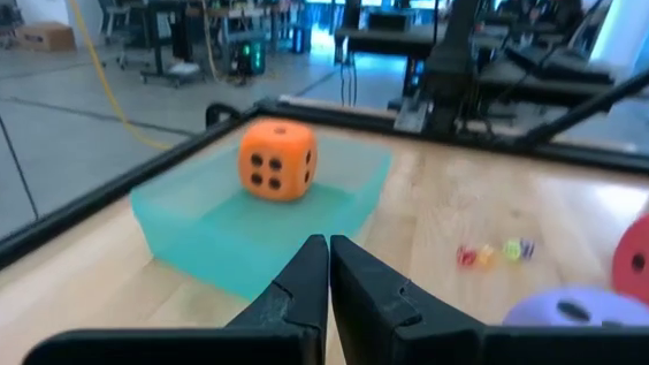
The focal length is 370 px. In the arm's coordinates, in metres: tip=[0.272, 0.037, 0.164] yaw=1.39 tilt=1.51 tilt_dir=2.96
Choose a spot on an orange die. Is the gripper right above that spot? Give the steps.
Orange die: at (277, 164)
Going straight down, the gripper lands: below the picture
Gap right in the picture ≈ -0.023 m
Gap up in the picture ≈ 0.325 m
Picture right, in the arm's axes = (cos(yaw), sin(yaw)) = (cos(1.39), sin(1.39)) = (0.180, 0.984)
Picture up, in the arm's axes = (-sin(yaw), cos(yaw)) = (-0.984, 0.180)
Move = gap right · picture right + gap up · picture up = -0.023 · (0.180, 0.984) + 0.325 · (-0.984, 0.180) = (-0.324, 0.036) m
Goal = tip + move = (0.272, 0.037) + (-0.324, 0.036) = (-0.052, 0.073) m
Length of the move = √((-0.324)² + 0.036²) = 0.326 m
Lined up (within 0.02 m)? 0.326 ≥ 0.02, so no
